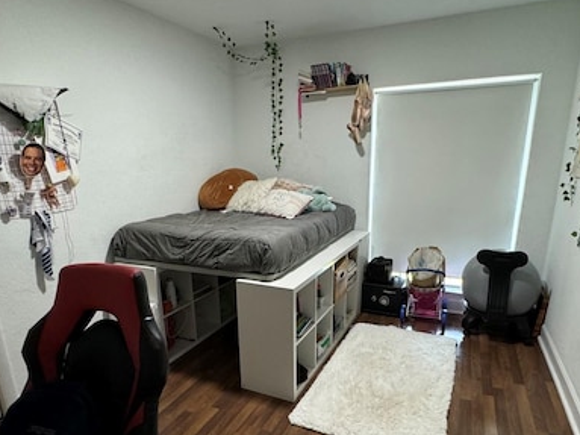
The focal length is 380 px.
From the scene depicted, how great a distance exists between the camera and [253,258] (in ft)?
7.31

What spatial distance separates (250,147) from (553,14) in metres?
2.63

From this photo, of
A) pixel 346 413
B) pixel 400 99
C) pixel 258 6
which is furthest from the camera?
pixel 400 99

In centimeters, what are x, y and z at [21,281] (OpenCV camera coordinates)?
(-152, 37, 211)

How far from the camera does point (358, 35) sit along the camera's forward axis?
11.6 feet

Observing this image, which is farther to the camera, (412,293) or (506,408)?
(412,293)

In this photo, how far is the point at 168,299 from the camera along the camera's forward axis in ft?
9.01

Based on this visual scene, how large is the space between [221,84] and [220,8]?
929mm

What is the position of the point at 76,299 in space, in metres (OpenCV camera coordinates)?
(-0.70, 0.27, 1.20)

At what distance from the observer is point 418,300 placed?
10.8 feet

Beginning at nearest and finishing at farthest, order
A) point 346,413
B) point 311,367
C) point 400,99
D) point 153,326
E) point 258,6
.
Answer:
point 153,326
point 346,413
point 311,367
point 258,6
point 400,99

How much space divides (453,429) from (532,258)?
6.34 feet

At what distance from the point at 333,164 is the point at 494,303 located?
1.85 metres

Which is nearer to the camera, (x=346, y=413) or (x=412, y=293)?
(x=346, y=413)

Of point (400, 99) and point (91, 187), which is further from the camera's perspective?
point (400, 99)

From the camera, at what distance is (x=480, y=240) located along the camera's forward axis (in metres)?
3.43

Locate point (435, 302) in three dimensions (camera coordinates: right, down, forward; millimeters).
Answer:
(1264, 756, 3246)

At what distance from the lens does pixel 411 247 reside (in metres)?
3.66

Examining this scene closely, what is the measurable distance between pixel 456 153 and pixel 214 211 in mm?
2178

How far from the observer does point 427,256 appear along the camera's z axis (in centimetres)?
343

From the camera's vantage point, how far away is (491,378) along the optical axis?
96.2 inches

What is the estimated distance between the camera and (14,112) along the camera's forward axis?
2060mm

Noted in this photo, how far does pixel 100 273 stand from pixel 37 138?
1.39 metres
